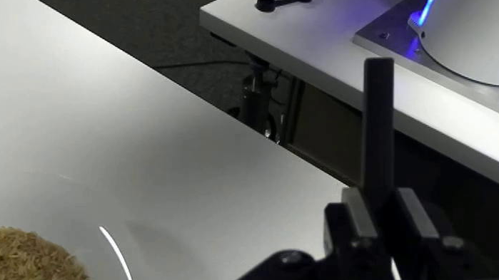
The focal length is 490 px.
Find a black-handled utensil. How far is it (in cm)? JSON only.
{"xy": [377, 119], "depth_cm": 16.7}
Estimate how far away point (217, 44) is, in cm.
200.6
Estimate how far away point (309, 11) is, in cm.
63.5
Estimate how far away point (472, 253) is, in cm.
12.1
